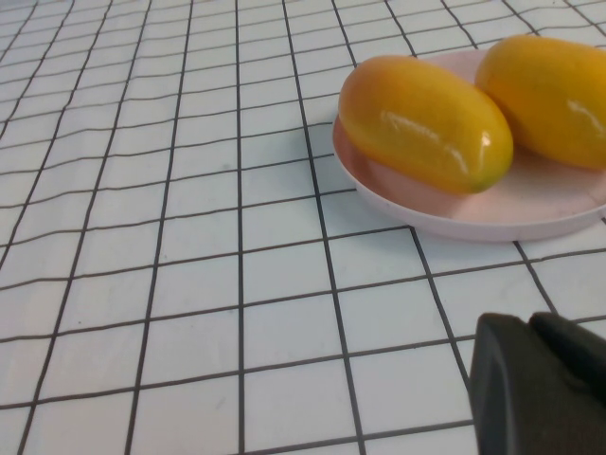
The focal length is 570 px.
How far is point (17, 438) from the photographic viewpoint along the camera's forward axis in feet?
0.822

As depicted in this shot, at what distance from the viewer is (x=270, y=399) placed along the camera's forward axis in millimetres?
245

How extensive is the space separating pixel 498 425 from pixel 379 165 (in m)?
0.284

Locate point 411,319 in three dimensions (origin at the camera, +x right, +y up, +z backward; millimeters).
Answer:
(52, -39, -264)

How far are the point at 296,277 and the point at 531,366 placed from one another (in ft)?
0.696

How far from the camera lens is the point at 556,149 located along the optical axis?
0.985 feet

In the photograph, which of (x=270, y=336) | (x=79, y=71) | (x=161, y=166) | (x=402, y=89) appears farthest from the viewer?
(x=79, y=71)

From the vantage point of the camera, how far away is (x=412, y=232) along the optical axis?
30.6 centimetres

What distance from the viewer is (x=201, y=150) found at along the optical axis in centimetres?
40.1

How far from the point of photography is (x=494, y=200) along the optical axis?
1.023 feet

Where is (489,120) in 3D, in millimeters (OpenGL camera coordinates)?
(95, 57, -288)

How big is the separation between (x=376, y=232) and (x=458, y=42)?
231 mm

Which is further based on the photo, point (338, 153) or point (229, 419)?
point (338, 153)

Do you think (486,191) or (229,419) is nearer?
(229,419)

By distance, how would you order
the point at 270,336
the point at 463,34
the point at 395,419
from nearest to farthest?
the point at 395,419
the point at 270,336
the point at 463,34

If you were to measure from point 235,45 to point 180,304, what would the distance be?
0.309 meters

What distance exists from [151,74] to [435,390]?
1.260ft

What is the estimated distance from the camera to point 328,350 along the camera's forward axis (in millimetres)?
259

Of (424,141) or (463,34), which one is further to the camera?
(463,34)

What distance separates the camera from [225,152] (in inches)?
15.50

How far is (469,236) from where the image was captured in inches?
11.32

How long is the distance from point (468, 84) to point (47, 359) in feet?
0.844

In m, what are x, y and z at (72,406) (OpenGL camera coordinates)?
(-0.102, -0.077, -0.259)
